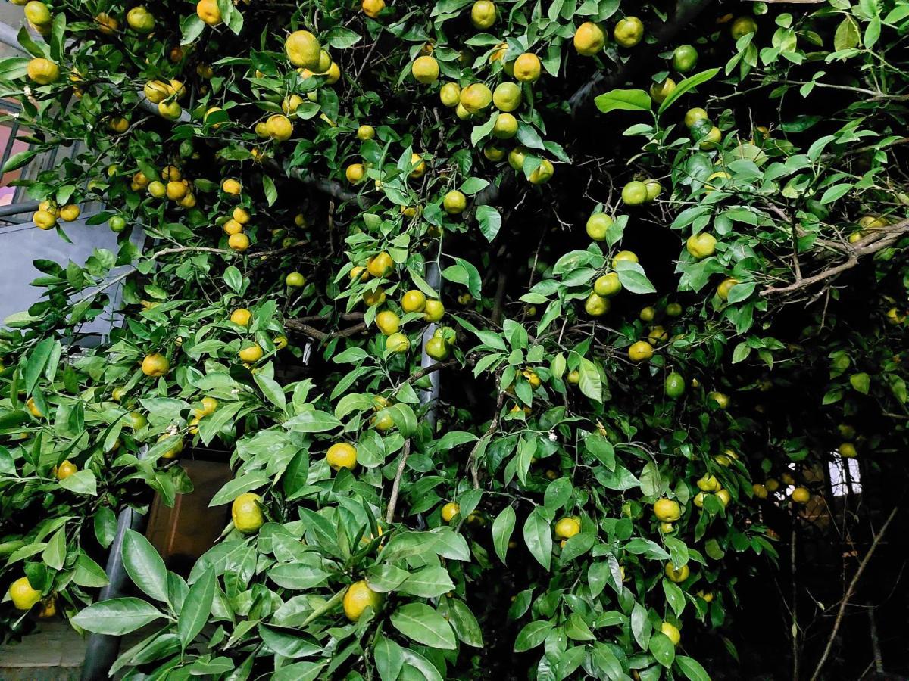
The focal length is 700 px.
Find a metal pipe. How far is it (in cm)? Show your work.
Pixel: (427, 359)
Edge pixels: (429, 426), (432, 260)
Apparent span = √((432 − 429)² + (426 − 260)²) = 166 px
Real span ≈ 34.1 cm
Distance from the camera = focal length × real span / apparent span = 700 × 34.1 / 166 = 143.8 cm
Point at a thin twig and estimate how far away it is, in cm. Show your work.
Pixel: (397, 482)
Edge pixels: (387, 522), (408, 437)
Apparent span = √((408 − 387)² + (522 − 437)²) = 88 px
Real span ≈ 12.8 cm
Distance from the camera = focal length × real span / apparent span = 700 × 12.8 / 88 = 101.8 cm
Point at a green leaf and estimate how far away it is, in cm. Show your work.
Pixel: (117, 616)
Edge pixels: (73, 621), (160, 611)
Apparent span = √((160 − 73)² + (621 − 611)²) = 88 px
Real span ≈ 9.8 cm
Distance from the camera = focal length × real span / apparent span = 700 × 9.8 / 88 = 78.0 cm
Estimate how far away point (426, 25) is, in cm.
142.4
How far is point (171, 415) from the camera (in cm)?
114.7
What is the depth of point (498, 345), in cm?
112.2
